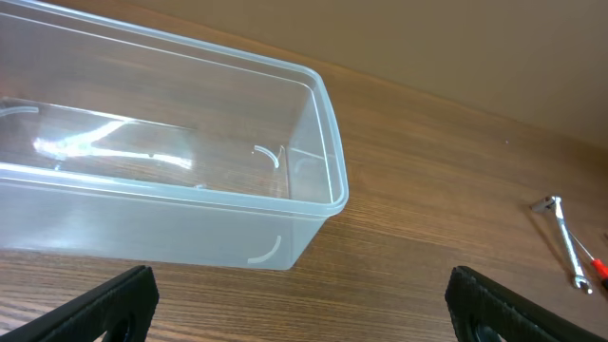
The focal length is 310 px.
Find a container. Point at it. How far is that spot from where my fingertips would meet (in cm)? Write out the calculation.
Where the fingertips would meet: at (301, 281), depth ≈ 9.5 cm
Container: at (172, 160), depth ≈ 30.6 cm
Ahead = object depth - fingertip depth = 30.6 - 9.5 = 21.1 cm
Right of the fingertips ≈ -13.1 cm
Down from the fingertips ≈ -4.6 cm
Total distance = sqrt(ahead^2 + right^2 + down^2) = sqrt(21.1^2 + (-13.1)^2 + (-4.6)^2) = 25.3 cm
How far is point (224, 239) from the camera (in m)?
0.211
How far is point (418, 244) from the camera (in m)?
0.321
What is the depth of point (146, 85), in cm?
30.0
